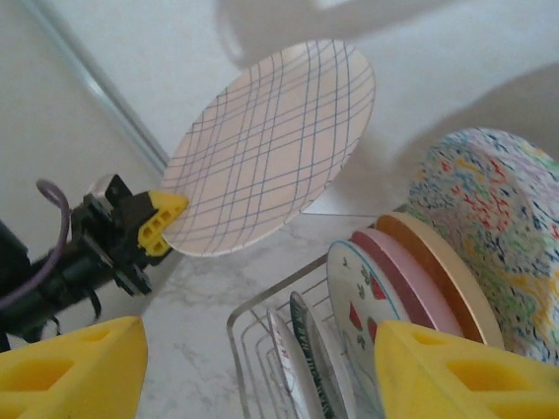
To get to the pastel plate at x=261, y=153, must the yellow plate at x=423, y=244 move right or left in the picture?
left
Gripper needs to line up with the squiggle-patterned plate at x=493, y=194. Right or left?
right
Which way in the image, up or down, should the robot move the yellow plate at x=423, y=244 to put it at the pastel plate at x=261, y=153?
up
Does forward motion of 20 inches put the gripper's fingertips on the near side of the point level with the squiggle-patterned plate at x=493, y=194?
no
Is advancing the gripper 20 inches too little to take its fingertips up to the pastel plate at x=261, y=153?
no
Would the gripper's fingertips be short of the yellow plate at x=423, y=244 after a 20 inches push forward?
no
